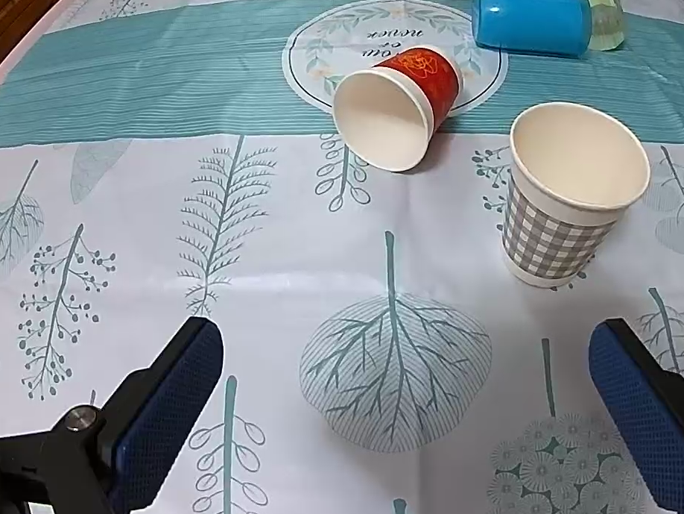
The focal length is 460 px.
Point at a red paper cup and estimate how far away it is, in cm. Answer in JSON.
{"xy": [388, 108], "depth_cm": 28.8}
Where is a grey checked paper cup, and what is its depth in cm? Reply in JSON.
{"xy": [579, 165], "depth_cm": 24.0}
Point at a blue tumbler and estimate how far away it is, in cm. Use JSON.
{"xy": [513, 18], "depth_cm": 36.9}
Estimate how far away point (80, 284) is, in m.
0.247
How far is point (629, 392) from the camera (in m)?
0.086
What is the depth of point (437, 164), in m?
0.316
